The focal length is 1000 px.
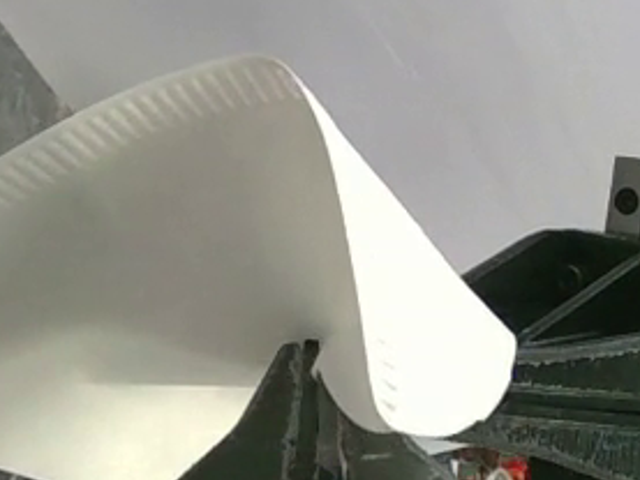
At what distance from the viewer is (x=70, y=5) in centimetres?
74.2

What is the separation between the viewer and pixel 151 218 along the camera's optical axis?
0.524 feet

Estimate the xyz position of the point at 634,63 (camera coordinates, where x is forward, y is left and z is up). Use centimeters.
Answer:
(72.2, -22.8, 12.9)

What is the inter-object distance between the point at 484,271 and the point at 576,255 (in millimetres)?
22

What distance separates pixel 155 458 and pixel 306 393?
69 mm

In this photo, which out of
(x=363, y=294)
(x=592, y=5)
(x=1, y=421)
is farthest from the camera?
(x=592, y=5)

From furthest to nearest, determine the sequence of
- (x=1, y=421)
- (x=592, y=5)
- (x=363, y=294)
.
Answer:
(x=592, y=5) → (x=1, y=421) → (x=363, y=294)

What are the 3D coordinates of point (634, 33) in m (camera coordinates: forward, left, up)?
(0.708, -0.224, 0.147)

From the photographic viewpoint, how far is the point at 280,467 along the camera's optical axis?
94 mm

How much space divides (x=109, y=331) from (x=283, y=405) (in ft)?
0.211

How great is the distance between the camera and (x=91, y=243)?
161mm

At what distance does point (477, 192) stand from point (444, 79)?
0.360 feet

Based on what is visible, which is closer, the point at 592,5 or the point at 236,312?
the point at 236,312

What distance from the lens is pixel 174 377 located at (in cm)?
17.1

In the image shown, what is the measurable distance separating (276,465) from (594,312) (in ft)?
0.376

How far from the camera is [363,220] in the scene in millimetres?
147

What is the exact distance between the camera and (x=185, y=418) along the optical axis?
0.175m

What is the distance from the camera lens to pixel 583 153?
2.554 ft

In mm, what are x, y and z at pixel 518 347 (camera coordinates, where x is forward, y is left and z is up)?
(175, -35, -19)

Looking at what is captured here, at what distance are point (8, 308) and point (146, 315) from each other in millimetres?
22

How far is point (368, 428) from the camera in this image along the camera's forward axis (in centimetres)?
10.6

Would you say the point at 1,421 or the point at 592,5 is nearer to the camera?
the point at 1,421
